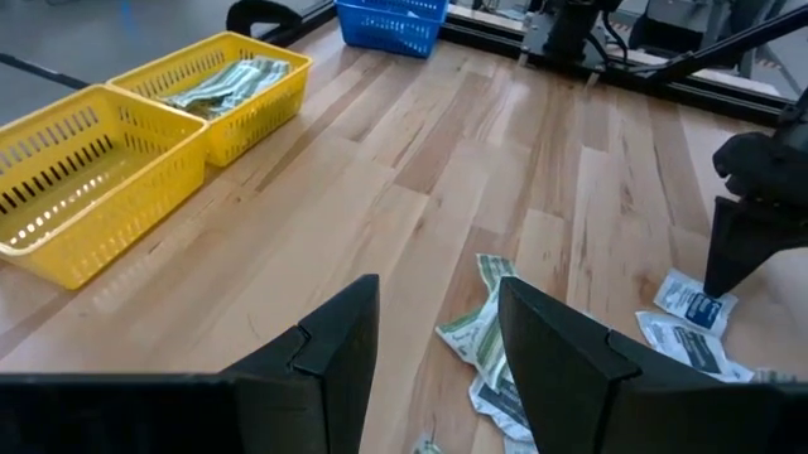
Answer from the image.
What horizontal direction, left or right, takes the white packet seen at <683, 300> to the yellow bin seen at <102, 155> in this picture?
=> Left
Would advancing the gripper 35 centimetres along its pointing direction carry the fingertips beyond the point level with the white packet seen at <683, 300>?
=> Yes
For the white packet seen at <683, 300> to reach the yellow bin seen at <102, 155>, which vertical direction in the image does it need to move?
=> Up
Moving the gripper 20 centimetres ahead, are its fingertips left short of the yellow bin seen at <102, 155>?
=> Yes
